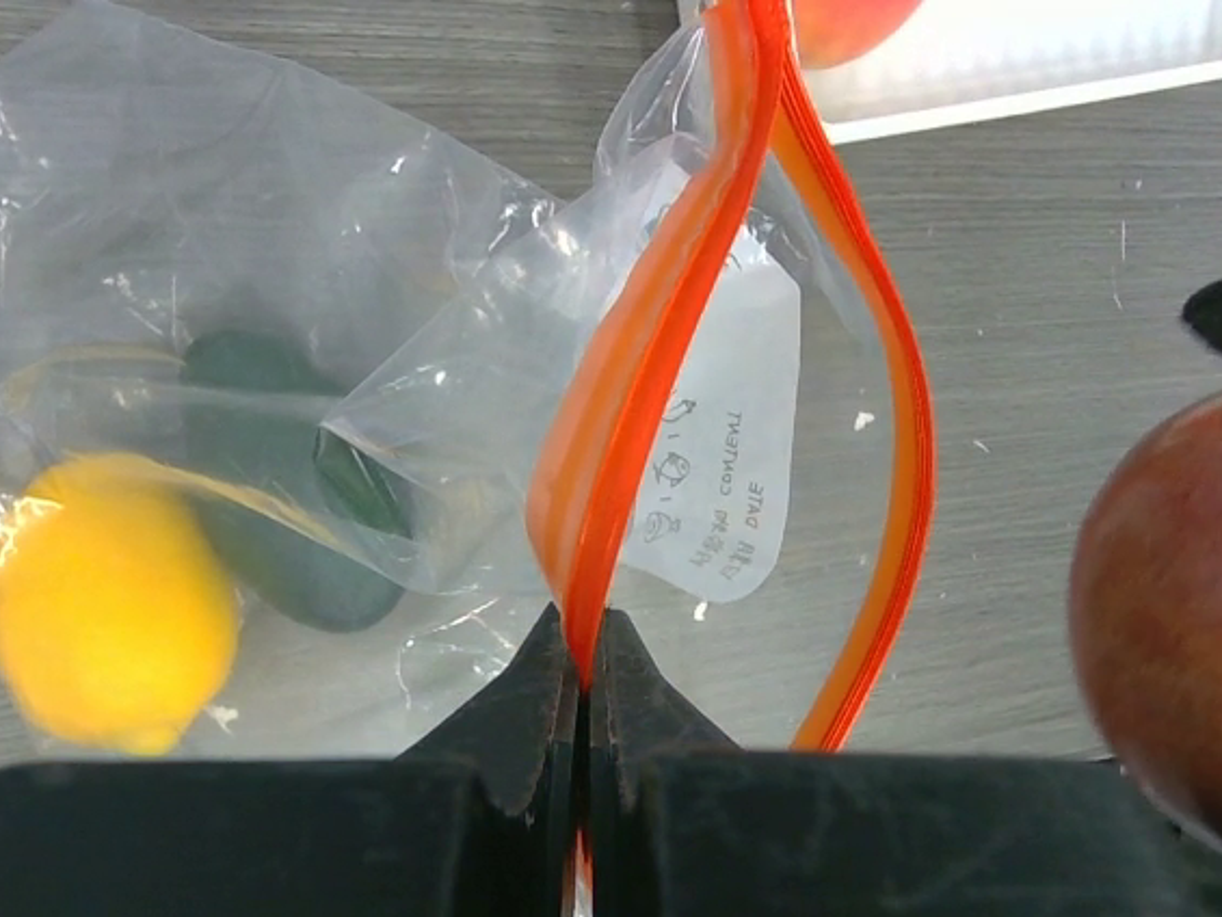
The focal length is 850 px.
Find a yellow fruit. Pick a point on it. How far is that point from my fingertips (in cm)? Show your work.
Where the fingertips would meet: pixel (580, 620), depth: about 14.9 cm
Yellow fruit: pixel (107, 606), depth: about 23.8 cm
Forward = object depth - fingertip depth = 23.8 - 14.9 = 8.9 cm
Right of the fingertips: about -13.5 cm
Down from the fingertips: about 0.7 cm
Distance = sqrt(forward^2 + right^2 + down^2) = sqrt(8.9^2 + (-13.5)^2 + 0.7^2) = 16.2 cm
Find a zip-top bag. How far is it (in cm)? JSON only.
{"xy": [182, 260], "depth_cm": 27.1}
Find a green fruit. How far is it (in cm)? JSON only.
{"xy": [280, 509], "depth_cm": 28.9}
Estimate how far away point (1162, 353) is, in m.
0.403
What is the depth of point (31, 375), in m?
0.265
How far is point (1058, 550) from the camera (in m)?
0.410
